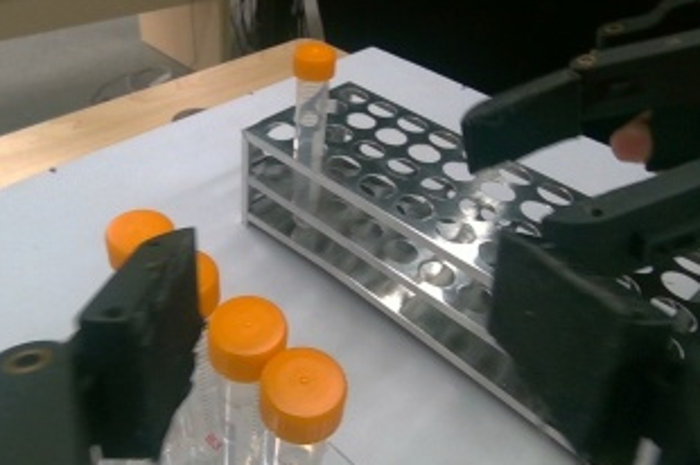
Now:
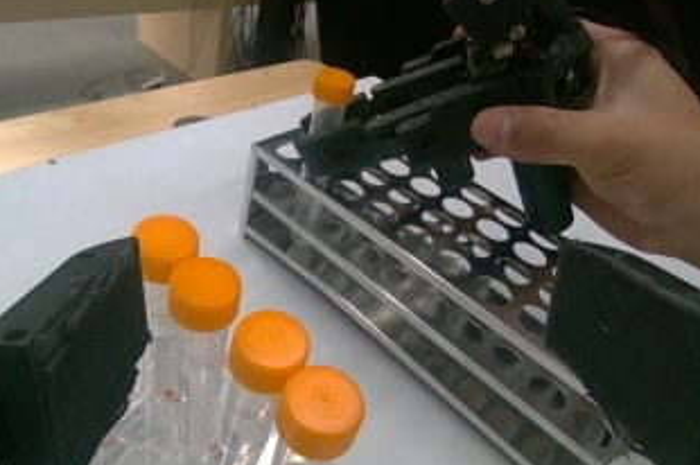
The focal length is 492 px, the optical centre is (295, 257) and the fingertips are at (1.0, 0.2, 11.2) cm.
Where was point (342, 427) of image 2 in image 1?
[323, 409]
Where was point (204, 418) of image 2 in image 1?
[208, 409]
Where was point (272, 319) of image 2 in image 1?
[247, 305]
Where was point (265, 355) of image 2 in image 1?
[240, 343]
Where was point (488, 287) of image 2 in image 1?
[495, 252]
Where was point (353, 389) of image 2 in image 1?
[334, 368]
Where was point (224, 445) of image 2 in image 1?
[224, 436]
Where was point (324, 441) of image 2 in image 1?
[306, 424]
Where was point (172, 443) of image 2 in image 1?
[182, 437]
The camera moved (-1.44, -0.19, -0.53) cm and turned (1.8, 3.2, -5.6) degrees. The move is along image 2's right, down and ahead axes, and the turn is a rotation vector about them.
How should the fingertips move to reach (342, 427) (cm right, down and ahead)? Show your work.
Same point in image 1: (323, 409)
Lens distortion: small
Without the rotation = (323, 409) rotated by (-1.8, -3.2, 5.6) degrees = (280, 427)
Disparity in x = 280 - 342 = -62 px
Pixels from centre = 280 - 295 = -15 px
Depth = (focal length * move right - pixels from centre * move ahead) / disparity = (492 * (-1.44) - (-15) * (-0.53)) / (-62) = (-708.48 - 7.95) / (-62) = -716.43 / (-62) = 11.6 cm
Right of the camera = (x - centre x) * depth / focal length = (342 - 295) * 11.6 / 492 = 1.1 cm
Down from the camera = (y - centre y) * depth / focal length = (427 - 257) * 11.6 / 492 = 4.0 cm
Offset = (right, down, depth) - fingertips = (1.1, 4.0, 11.6) - (1.0, 0.2, 11.2) = (0.1, 3.8, 0.4) cm
Between the fingers? no
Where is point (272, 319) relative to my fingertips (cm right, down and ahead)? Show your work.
Same point in image 1: (247, 305)
Lens distortion: small
Without the rotation = (247, 305) rotated by (-1.8, -3.2, 5.6) degrees = (214, 315)
Disparity in x = 214 - 272 = -58 px
Pixels from centre = 214 - 295 = -81 px
Depth = (focal length * move right - pixels from centre * move ahead) / disparity = (492 * (-1.44) - (-81) * (-0.53)) / (-58) = (-708.48 - 42.93) / (-58) = -751.41 / (-58) = 13.0 cm
Right of the camera = (x - centre x) * depth / focal length = (272 - 295) * 13.0 / 492 = -0.6 cm
Down from the camera = (y - centre y) * depth / focal length = (319 - 257) * 13.0 / 492 = 1.6 cm
Offset = (right, down, depth) - fingertips = (-0.6, 1.6, 13.0) - (1.0, 0.2, 11.2) = (-1.6, 1.4, 1.8) cm
Between the fingers? no
